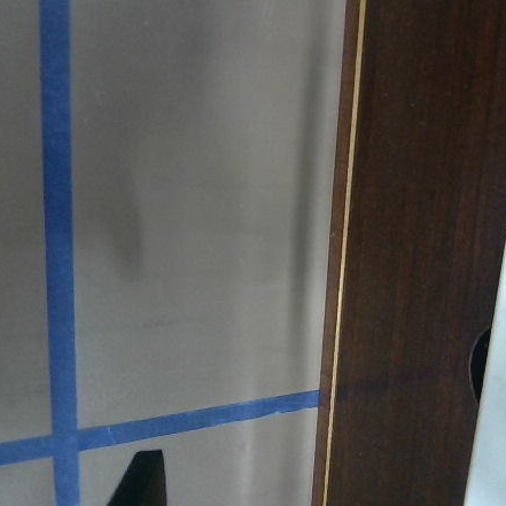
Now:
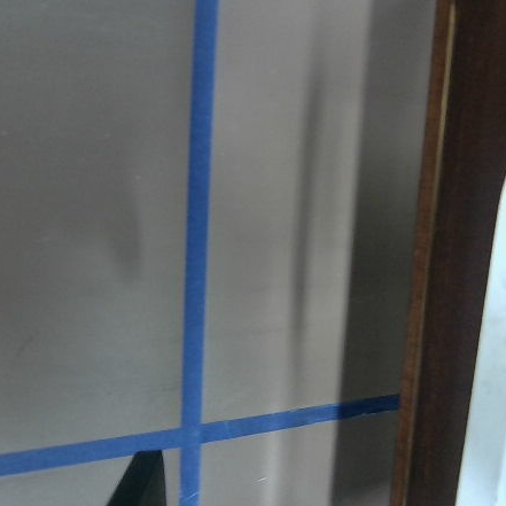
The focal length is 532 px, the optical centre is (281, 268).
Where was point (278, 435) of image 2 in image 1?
[172, 439]
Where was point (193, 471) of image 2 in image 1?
[70, 481]
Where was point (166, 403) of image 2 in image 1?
[32, 407]
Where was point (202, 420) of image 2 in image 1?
[78, 425]
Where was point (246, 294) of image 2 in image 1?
[125, 283]
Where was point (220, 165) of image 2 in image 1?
[84, 134]
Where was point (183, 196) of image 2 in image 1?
[36, 170]
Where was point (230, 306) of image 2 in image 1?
[105, 298]
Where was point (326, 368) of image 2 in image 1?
[229, 365]
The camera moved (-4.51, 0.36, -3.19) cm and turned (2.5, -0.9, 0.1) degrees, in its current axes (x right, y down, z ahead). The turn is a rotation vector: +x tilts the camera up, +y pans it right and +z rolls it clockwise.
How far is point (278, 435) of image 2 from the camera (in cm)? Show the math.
In image 1: (172, 439)
Lens distortion: small
With the camera's turn undone = (172, 439) rotated by (-2.5, 0.9, -0.1) degrees = (179, 465)
Shift in x = 179 - 278 = -99 px
Pixels from centre = 179 - 281 = -102 px
Depth = (focal length × move right - pixels from centre × move ahead) / shift = (532 × (-4.51) - (-102) × (-3.19)) / (-99) = (-2399.32 - 325.38) / (-99) = -2724.7 / (-99) = 27.5 cm
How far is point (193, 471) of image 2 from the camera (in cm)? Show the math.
In image 1: (70, 481)
Lens distortion: small
With the camera's turn undone = (70, 481) rotated by (-2.5, 0.9, -0.1) degrees = (76, 507)
Shift in x = 76 - 193 = -117 px
Pixels from centre = 76 - 281 = -205 px
Depth = (focal length × move right - pixels from centre × move ahead) / shift = (532 × (-4.51) - (-205) × (-3.19)) / (-117) = (-2399.32 - 653.95) / (-117) = -3053.27 / (-117) = 26.1 cm
